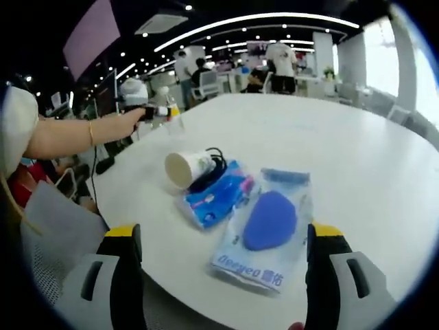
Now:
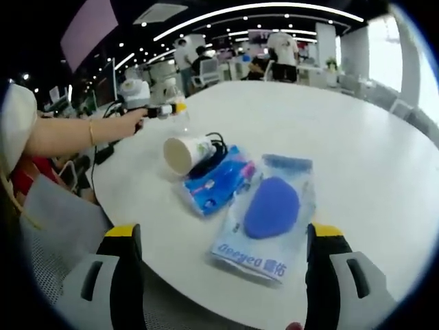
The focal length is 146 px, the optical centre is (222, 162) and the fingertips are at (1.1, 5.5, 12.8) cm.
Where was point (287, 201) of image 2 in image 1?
[285, 214]
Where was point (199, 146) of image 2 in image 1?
[200, 161]
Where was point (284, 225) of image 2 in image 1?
[282, 237]
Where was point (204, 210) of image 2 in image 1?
[204, 223]
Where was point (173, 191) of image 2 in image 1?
[174, 204]
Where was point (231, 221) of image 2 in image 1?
[231, 234]
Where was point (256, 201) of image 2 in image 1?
[254, 215]
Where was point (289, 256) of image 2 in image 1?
[286, 267]
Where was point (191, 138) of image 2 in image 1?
[192, 153]
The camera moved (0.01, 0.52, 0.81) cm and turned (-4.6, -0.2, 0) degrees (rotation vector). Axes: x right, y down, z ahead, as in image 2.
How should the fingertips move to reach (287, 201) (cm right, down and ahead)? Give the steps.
In image 1: (285, 214)
Lens distortion: too large to triangulate
Estimated depth ≈ 20.0 cm
Right of the camera ≈ 9.9 cm
Down from the camera ≈ 5.9 cm
Offset = (right, down, depth) − fingertips = (9.9, 5.9, 20.0) − (1.1, 5.5, 12.8) = (8.8, 0.4, 7.2) cm
If I closed now, would that point be between the fingertips? no
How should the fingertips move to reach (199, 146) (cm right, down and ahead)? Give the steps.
In image 1: (200, 161)
Lens distortion: small
Corrected for the turn = (200, 161) rotated by (4.6, 0.2, 0) degrees = (200, 149)
Shift in y = 149 − 146 = 3 px, too small to triangulate
Estimated depth ≈ 26.5 cm
Right of the camera = (x − centre x) × depth ÷ focal length = (199 − 222) × 26.5 ÷ 146 = -4.2 cm
Down from the camera = (y − centre y) × depth ÷ focal length = (146 − 162) × 26.5 ÷ 146 = -2.9 cm
Offset = (right, down, depth) − fingertips = (-4.2, -2.9, 26.5) − (1.1, 5.5, 12.8) = (-5.3, -8.4, 13.7) cm
If I closed now, would that point be between the fingertips? no
